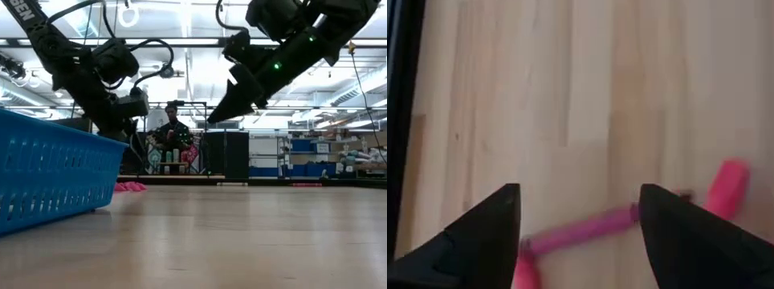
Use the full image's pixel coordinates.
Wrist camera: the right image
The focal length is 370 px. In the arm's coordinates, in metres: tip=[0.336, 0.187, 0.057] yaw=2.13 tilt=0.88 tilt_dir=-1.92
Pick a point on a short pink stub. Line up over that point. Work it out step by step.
Short pink stub: pixel (726, 187)
Going straight down, the gripper lands at: (661, 215)
Error right in the image ~ 0.027 m
Error up in the image ~ 0.008 m
Image right, in the arm's axes = (cos(yaw), sin(yaw)) = (cos(2.13), sin(2.13)) = (-0.531, 0.848)
Image up, in the arm's axes = (-sin(yaw), cos(yaw)) = (-0.848, -0.531)
Move = error right * image right + error up * image up = 0.027 * (-0.531, 0.848) + 0.008 * (-0.848, -0.531) = (-0.021, 0.019) m
Target = tip + move = (0.336, 0.187) + (-0.021, 0.019) = (0.315, 0.206) m
Length of the move = sqrt((-0.021)**2 + 0.019**2) = 0.028 m
Lined up already (within 0.02 m)? 0.028 >= 0.02, so no
